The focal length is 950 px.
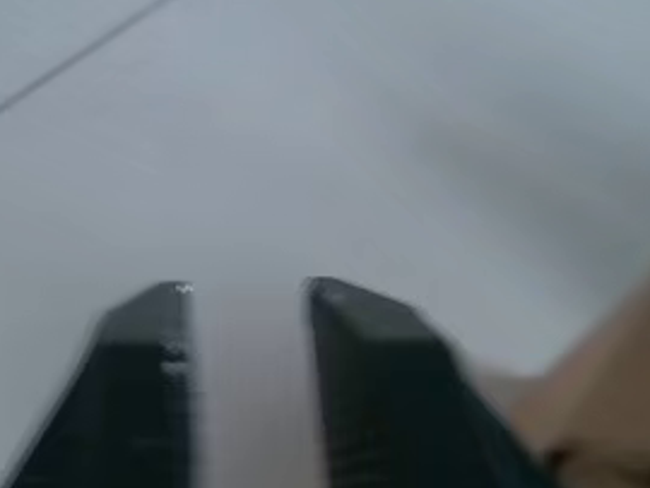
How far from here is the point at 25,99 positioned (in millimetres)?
248

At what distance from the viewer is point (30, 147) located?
240mm

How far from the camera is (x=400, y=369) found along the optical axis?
76mm

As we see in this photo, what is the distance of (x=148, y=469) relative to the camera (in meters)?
0.07

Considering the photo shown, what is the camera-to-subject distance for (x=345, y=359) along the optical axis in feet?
0.28

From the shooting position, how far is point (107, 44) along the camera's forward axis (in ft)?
0.87
